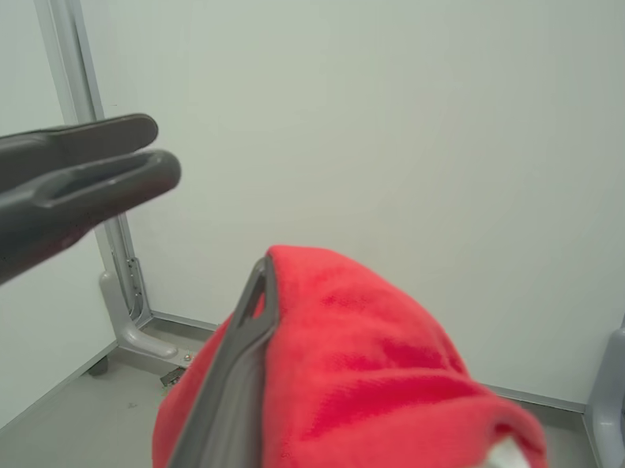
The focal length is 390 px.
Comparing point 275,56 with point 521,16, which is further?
point 275,56

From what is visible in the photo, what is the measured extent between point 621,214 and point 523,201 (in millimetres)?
121

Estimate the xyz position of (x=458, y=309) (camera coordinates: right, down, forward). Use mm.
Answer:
(249, 132, 695)

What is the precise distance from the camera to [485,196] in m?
0.617

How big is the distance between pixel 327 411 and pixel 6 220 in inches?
3.34

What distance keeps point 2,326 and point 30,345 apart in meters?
0.069

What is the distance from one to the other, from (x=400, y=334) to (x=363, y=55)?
23.34 inches

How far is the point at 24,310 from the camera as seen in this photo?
2.073 ft

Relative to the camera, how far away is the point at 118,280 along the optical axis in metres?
0.814

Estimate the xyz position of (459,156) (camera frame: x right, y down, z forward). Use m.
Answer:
(0.219, -0.115, 0.609)

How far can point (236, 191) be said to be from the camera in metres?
0.754

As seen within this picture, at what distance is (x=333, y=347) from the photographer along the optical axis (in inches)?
2.91

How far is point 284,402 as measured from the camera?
66mm

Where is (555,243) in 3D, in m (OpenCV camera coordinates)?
(0.358, 0.015, 0.610)

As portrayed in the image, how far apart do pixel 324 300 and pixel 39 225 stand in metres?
0.072

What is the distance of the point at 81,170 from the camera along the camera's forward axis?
0.097 m

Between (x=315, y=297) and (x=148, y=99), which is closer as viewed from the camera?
(x=315, y=297)

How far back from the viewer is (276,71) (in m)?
0.645

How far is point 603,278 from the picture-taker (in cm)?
60.6

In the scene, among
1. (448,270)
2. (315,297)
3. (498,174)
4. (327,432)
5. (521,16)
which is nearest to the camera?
(327,432)

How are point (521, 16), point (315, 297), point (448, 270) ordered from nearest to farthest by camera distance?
point (315, 297), point (521, 16), point (448, 270)

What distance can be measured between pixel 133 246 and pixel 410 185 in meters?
0.657

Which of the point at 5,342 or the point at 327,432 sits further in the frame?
the point at 5,342
